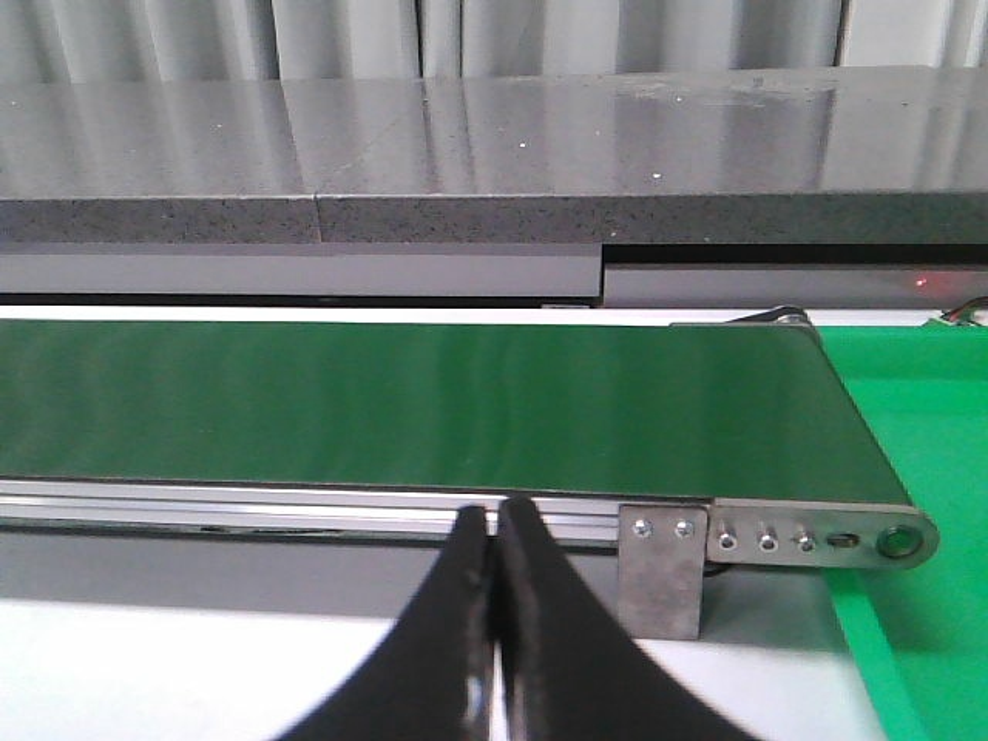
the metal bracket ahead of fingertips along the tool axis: 15.3 cm.
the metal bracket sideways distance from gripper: 6.2 cm to the right.
